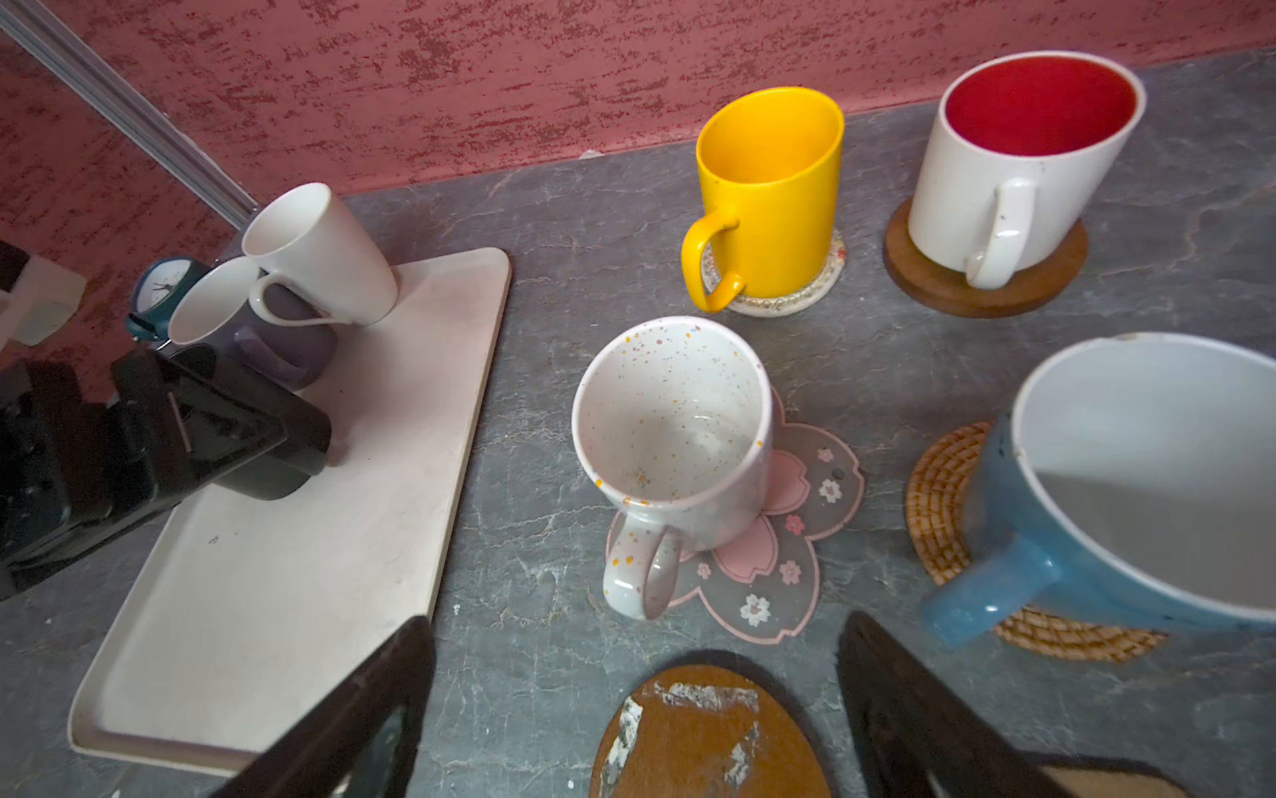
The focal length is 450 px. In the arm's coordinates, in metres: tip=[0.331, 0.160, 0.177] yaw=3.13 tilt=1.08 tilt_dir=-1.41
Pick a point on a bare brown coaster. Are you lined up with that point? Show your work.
Bare brown coaster: pixel (705, 739)
Spot straight below the gripper: (722, 676)
Offset right in the image ~ -0.011 m
Offset up in the image ~ -0.023 m
Image right, in the arm's axes = (cos(yaw), sin(yaw)) = (cos(3.13), sin(3.13)) = (-1.000, 0.012)
Image up, in the arm's axes = (-sin(yaw), cos(yaw)) = (-0.012, -1.000)
Move = offset right * image right + offset up * image up = -0.011 * (-1.000, 0.012) + (-0.023) * (-0.012, -1.000) = (0.011, 0.023) m
Target = tip + move = (0.331, 0.160) + (0.011, 0.023) = (0.342, 0.183) m
Distance to move = sqrt(0.011**2 + 0.023**2) = 0.025 m
Lined up (within 0.02 m)? 0.025 >= 0.02, so no
